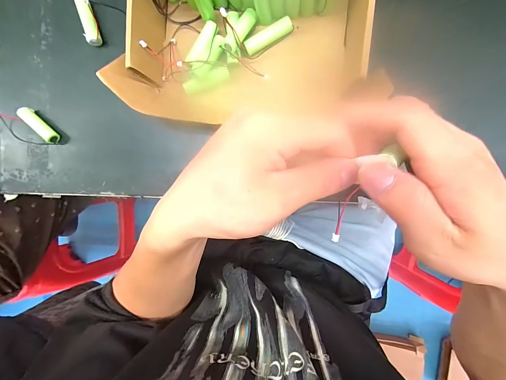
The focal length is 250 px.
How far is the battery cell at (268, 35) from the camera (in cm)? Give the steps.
Endpoints: (246, 49), (292, 22)
True size ≈ 5.4 cm
Apparent size = sqrt((292 - 246)^2 + (49 - 22)^2) = 53 px
Depth = focal length * true size / apparent size = 250 * 5.4 / 53 = 25.5 cm
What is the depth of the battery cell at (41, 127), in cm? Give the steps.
Endpoints: (19, 107), (58, 143)
True size ≈ 6.1 cm
Apparent size = sqrt((58 - 19)^2 + (143 - 107)^2) = 53 px
Depth = focal length * true size / apparent size = 250 * 6.1 / 53 = 28.8 cm
